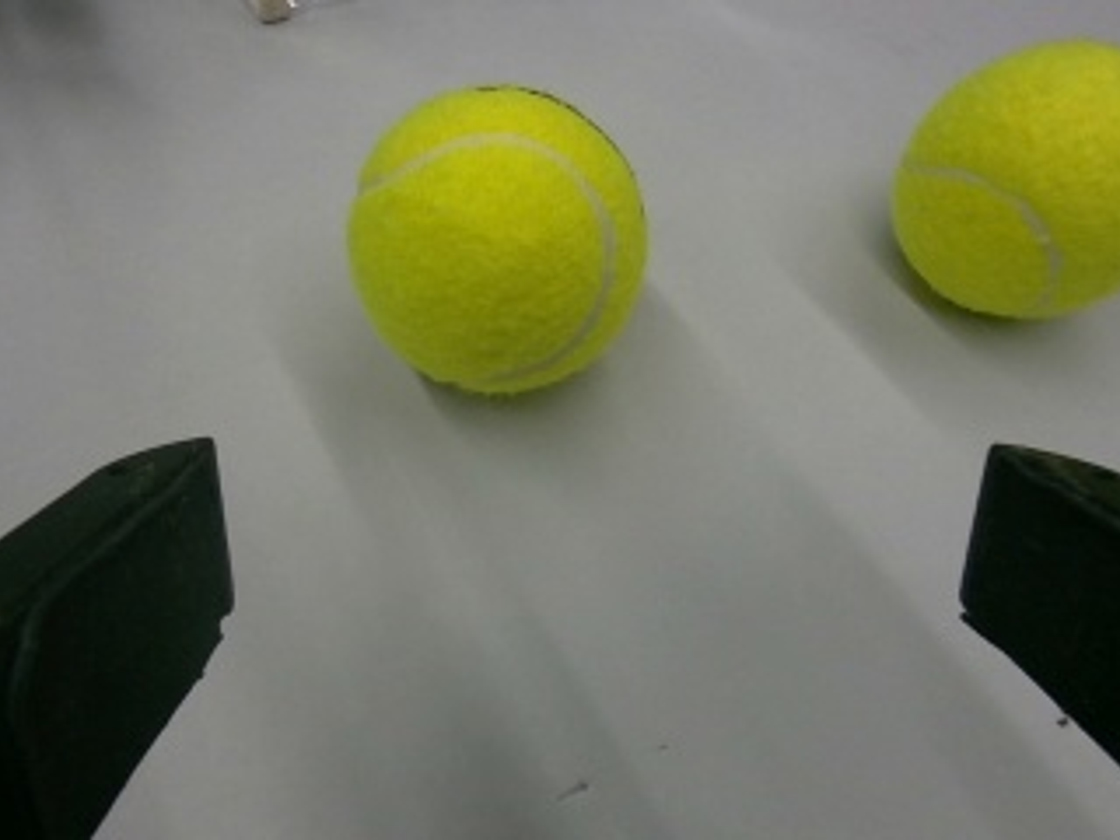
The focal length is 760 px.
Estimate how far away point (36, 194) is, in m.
0.214
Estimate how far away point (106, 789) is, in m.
0.064
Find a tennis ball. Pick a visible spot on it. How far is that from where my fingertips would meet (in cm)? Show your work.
Where the fingertips would meet: pixel (590, 463), depth ~ 11.2 cm
Tennis ball: pixel (498, 218), depth ~ 13.9 cm
Forward = object depth - fingertip depth = 13.9 - 11.2 = 2.7 cm
Right of the fingertips ~ -1.5 cm
Down from the fingertips ~ -4.3 cm
Total distance = sqrt(forward**2 + right**2 + down**2) = sqrt(2.7**2 + (-1.5)**2 + (-4.3)**2) = 5.3 cm
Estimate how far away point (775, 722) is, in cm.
15.4
